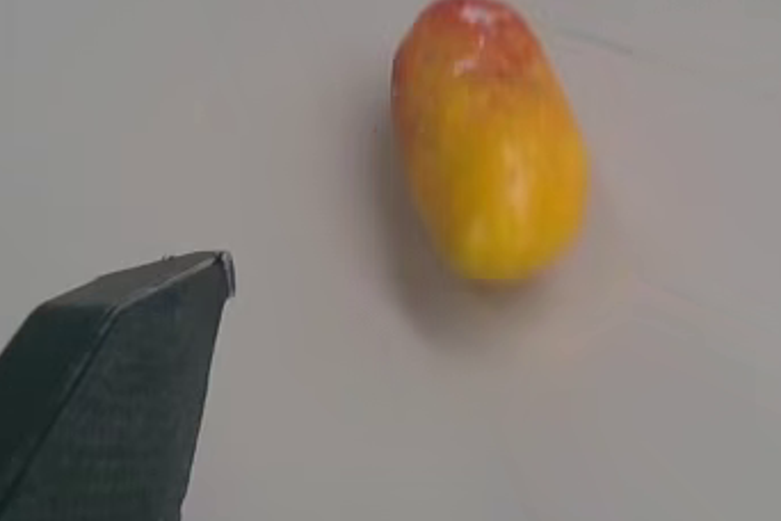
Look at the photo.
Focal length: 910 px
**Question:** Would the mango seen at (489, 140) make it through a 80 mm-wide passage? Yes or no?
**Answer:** yes

